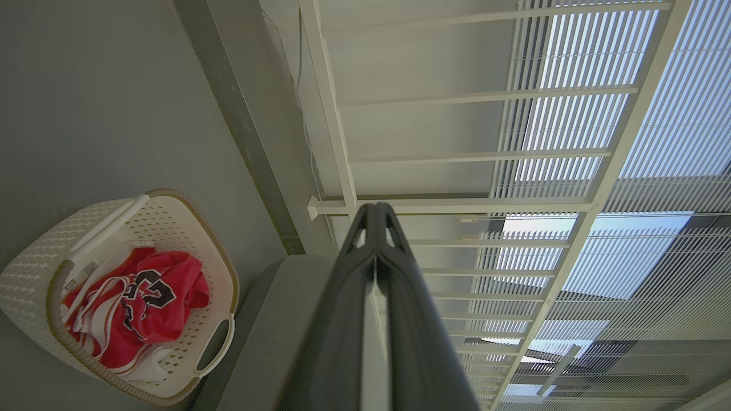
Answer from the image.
**Question:** Work out how far the point at (649,281) is from the camera's viewpoint. Tell me briefly.
**Answer:** Depth: 48.3 inches.

**Question:** I'd like the distance from the camera to the laundry basket at pixel (188,234). Tell me briefly.
**Answer:** Roughly 18.6 inches.

**Question:** depth of the point at (401,27) relative to the point at (194,330), how much more
Tell me briefly.
**Answer:** Looks like 6.6 inches.

**Question:** Which object, the point at (283,308) or the point at (635,368), has more distance to the camera? Answer in a sentence.
**Answer:** The point at (635,368) is the farther one.

**Question:** If I'm looking through this camera, how far away is the point at (79,88)? Tell me briefly.
**Answer:** Roughly 15.6 inches from the viewpoint.

**Question:** Find the distance between the point at (649,281) and the laundry basket at pixel (188,234). Tell me briefly.
**Answer:** Approximately 71.4 inches.

**Question:** How long would a straight line from the point at (635,368) to the point at (194,330) be? Tell me briefly.
**Answer:** Roughly 97.3 inches in a straight line.

